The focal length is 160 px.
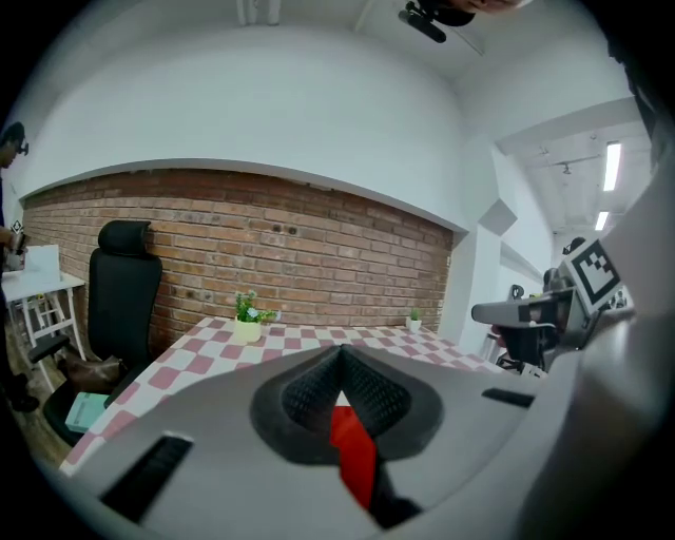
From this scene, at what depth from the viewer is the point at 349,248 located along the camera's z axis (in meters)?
0.79

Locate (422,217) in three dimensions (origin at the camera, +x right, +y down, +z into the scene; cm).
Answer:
(53.3, -32.6, 91.2)

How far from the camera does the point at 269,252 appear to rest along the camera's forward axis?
683 millimetres

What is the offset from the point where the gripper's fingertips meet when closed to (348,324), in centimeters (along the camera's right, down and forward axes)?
(4.9, 23.9, 70.9)

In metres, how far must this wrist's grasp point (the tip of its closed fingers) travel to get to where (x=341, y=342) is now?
0.59

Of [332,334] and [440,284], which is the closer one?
[332,334]

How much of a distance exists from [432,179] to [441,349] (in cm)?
89.6

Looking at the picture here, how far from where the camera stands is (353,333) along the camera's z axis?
73.9 cm

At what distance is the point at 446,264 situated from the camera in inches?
39.57

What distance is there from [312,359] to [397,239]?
88.0cm

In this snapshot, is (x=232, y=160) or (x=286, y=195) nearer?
(x=232, y=160)

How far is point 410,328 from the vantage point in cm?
84.1

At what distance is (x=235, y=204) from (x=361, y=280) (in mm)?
708

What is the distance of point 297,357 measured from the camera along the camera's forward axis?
9.1 centimetres

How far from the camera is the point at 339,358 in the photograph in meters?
0.11

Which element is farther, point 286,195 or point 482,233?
point 482,233

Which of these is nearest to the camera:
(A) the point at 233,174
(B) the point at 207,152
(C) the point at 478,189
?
(B) the point at 207,152

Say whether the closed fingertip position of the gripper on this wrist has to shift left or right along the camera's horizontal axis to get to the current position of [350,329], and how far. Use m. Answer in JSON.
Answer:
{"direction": "right", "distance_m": 0.058}

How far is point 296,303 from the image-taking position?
2.410 ft

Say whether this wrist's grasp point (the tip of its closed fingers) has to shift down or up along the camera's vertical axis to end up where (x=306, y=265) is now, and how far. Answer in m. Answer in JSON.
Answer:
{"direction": "up", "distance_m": 0.072}

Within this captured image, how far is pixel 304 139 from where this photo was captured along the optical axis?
0.55 meters

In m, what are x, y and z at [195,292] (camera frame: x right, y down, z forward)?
(-0.659, 0.109, 0.592)

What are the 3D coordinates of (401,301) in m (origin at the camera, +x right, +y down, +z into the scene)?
(0.379, 0.191, 0.907)

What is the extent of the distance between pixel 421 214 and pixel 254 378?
3.173 feet

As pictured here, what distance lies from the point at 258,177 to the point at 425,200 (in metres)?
0.84

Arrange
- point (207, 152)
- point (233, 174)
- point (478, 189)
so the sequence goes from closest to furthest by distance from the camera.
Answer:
point (207, 152) → point (233, 174) → point (478, 189)

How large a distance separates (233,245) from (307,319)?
1.600 ft
